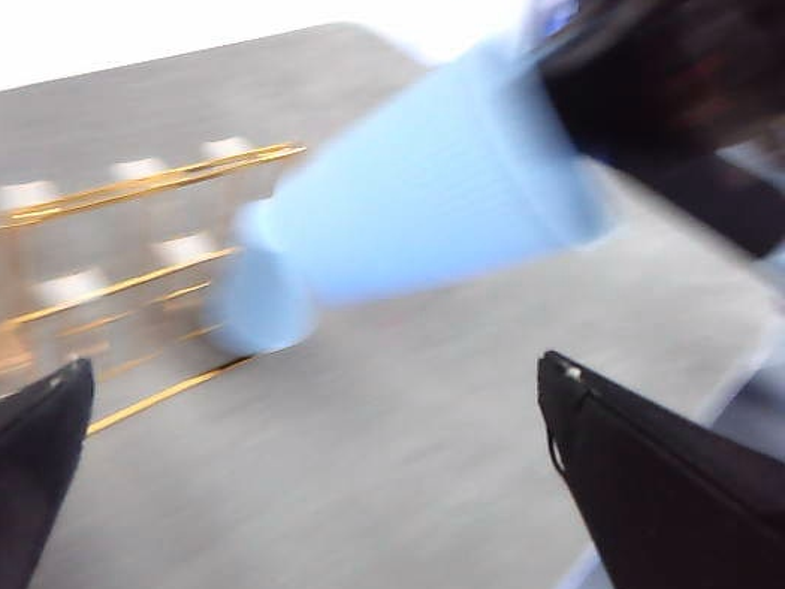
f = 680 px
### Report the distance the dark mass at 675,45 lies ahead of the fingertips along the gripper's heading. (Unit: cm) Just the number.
13.8

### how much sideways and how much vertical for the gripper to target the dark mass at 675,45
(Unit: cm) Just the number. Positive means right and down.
(+12.7, -5.2)

